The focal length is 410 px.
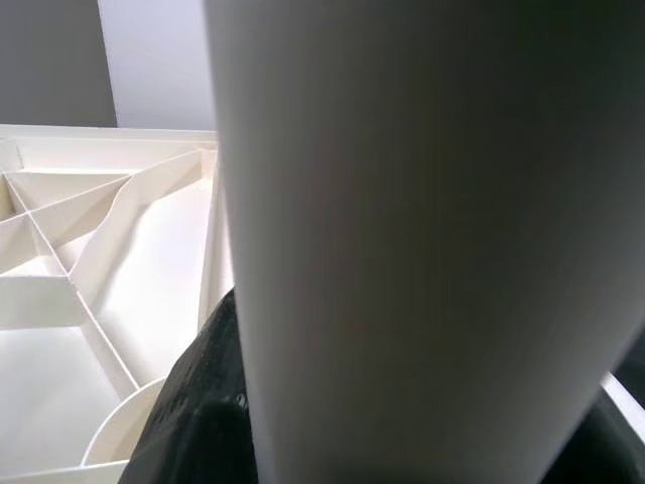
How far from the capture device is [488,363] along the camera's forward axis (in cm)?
5.7

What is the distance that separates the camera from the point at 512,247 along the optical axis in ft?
0.16

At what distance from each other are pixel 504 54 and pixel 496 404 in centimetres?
4.9

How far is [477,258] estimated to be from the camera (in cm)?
5.0

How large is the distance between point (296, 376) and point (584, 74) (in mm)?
53

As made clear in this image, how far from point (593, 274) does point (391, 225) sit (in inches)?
1.10

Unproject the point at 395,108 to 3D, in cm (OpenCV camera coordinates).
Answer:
(0.8, -1.4, 4.6)

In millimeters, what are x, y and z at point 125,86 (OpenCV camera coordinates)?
(-224, -171, 460)

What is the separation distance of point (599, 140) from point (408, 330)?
0.03 metres

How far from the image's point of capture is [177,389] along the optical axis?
0.06 m

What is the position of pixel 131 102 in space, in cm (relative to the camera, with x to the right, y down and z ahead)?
(-22.0, -15.4, 46.5)

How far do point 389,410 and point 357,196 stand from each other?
0.03 meters

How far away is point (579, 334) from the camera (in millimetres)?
58

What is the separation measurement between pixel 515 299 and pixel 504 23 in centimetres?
3.3

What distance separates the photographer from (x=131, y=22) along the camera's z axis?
431mm

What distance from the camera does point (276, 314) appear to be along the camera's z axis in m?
0.06

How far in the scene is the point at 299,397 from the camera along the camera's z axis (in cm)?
6.3

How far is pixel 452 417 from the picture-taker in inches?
2.45
